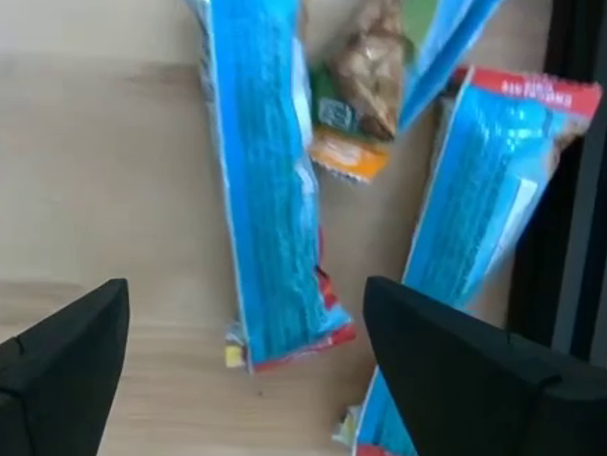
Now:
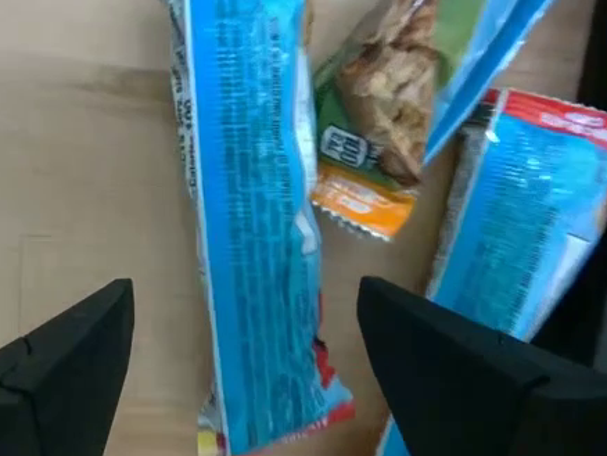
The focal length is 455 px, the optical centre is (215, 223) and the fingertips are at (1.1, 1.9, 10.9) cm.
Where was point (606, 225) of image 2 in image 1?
[555, 169]
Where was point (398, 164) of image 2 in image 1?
[377, 124]
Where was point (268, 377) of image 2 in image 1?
[278, 291]
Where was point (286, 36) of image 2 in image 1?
[284, 30]
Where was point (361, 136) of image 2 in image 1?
[347, 105]
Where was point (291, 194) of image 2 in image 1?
[291, 148]
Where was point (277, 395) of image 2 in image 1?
[287, 307]
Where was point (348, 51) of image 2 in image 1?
[339, 41]
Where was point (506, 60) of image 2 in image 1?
[470, 43]
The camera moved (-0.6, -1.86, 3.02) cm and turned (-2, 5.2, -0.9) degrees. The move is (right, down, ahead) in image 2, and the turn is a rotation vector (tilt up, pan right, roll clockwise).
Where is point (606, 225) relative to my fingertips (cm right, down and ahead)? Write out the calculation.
In image 1: (555, 169)
Lens distortion: small
Corrected for the turn = (555, 169) rotated by (2, -5.2, 0.9) degrees = (497, 161)
Shift in x = 497 - 606 = -109 px
Pixels from centre = 497 - 215 = 282 px
Depth = (focal length * move right - pixels from centre * move ahead) / shift = (455 * (-0.6) - 282 * 3.02) / (-109) = (-273 - 851.64) / (-109) = -1124.64 / (-109) = 10.3 cm
Right of the camera ~ 9.0 cm
Down from the camera ~ 0.0 cm
Offset = (right, down, depth) - fingertips = (9.0, 0.0, 10.3) - (1.1, 1.9, 10.9) = (7.9, -1.9, -0.6) cm
Between the fingers? no
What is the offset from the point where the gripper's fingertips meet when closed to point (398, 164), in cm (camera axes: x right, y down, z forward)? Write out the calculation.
In image 1: (377, 124)
Lens distortion: small
Corrected for the turn = (377, 124) rotated by (2, -5.2, 0.9) degrees = (335, 112)
Shift in x = 335 - 398 = -63 px
Pixels from centre = 335 - 215 = 120 px
Depth = (focal length * move right - pixels from centre * move ahead) / shift = (455 * (-0.6) - 120 * 3.02) / (-63) = (-273 - 362.4) / (-63) = -635.4 / (-63) = 10.1 cm
Right of the camera = (x - centre x) * depth / focal length = (398 - 215) * 10.1 / 455 = 4.1 cm
Down from the camera = (y - centre y) * depth / focal length = (164 - 223) * 10.1 / 455 = -1.3 cm
Offset = (right, down, depth) - fingertips = (4.1, -1.3, 10.1) - (1.1, 1.9, 10.9) = (3.0, -3.2, -0.8) cm
Between the fingers? no
